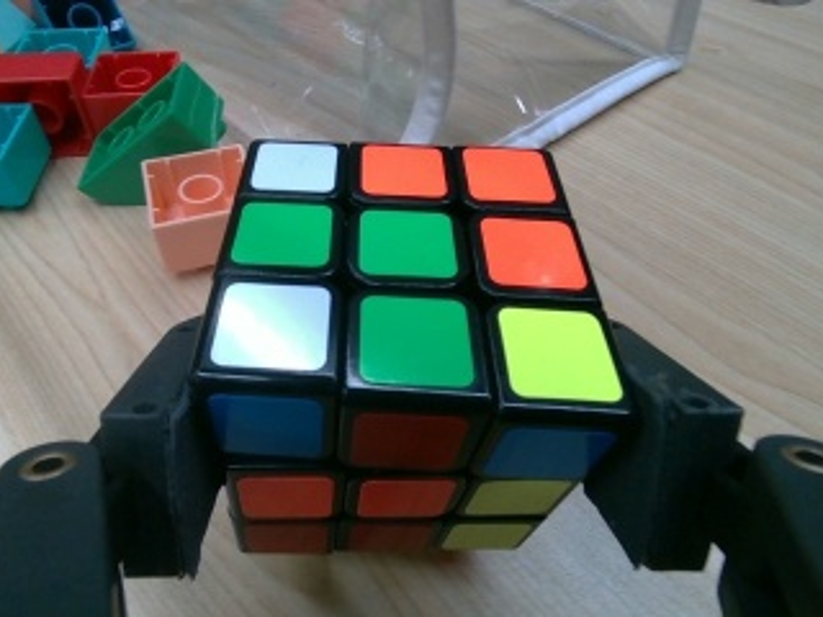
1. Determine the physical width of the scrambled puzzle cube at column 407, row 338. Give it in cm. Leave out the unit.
5.3
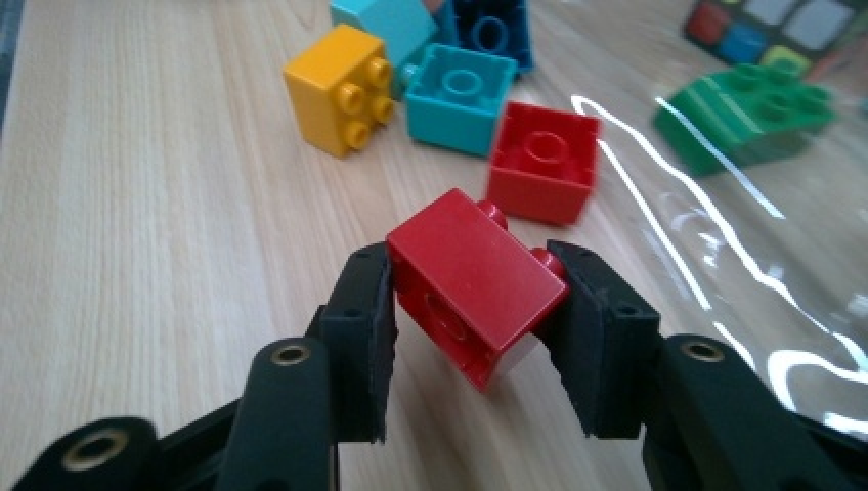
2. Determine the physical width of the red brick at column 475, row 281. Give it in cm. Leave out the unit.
3.2
